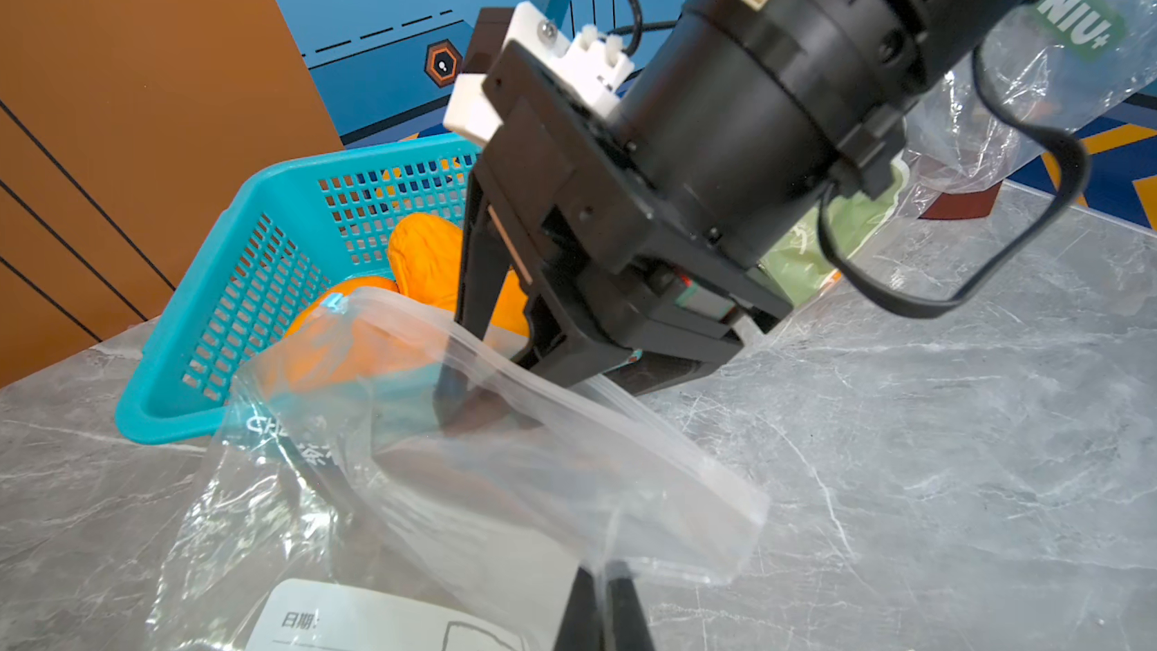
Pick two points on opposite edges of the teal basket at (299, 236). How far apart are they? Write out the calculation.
Real span ≈ 27.1 cm
Edge pixels: (121, 398), (431, 137)
Apparent span = √((431 - 121)² + (398 - 137)²) = 405 px
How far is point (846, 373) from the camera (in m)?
0.35
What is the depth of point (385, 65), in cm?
48.9
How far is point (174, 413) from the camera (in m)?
0.25
